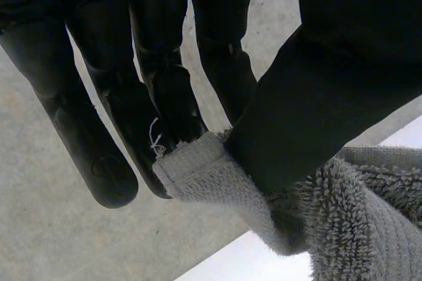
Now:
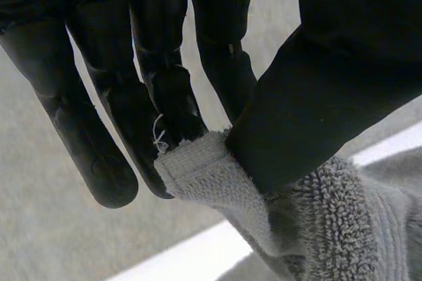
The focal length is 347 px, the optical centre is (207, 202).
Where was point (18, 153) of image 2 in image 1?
[25, 206]
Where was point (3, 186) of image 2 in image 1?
[14, 239]
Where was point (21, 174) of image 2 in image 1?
[29, 226]
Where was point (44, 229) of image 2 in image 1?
[56, 275]
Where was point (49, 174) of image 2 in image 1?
[56, 223]
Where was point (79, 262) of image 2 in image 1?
out of view
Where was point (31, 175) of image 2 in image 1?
[38, 226]
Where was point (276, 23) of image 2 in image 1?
[254, 53]
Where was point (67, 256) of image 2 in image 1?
out of view
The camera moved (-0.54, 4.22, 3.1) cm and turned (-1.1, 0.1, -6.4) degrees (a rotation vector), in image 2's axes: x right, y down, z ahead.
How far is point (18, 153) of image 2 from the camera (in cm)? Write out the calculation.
Match in image 1: (25, 206)
Lens distortion: small
Corrected for the turn = (25, 206) rotated by (1.1, -0.1, 6.4) degrees = (25, 179)
Parallax in y = 179 − 153 = 26 px
Pixels from centre = 179 − 202 = -23 px
Depth = (focal length × move down − pixels from centre × move ahead) / parallax = (347 × 4.22 − (-23) × 3.1) / 26 = (1464.34 − (-71.3)) / 26 = 1535.64 / 26 = 59.1 cm
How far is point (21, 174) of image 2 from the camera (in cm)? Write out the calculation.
Match in image 1: (29, 226)
Lens distortion: small
Corrected for the turn = (29, 226) rotated by (1.1, -0.1, 6.4) degrees = (27, 199)
Parallax in y = 199 − 174 = 25 px
Pixels from centre = 199 − 202 = -3 px
Depth = (focal length × move down − pixels from centre × move ahead) / parallax = (347 × 4.22 − (-3) × 3.1) / 25 = (1464.34 − (-9.3)) / 25 = 1473.64 / 25 = 58.9 cm
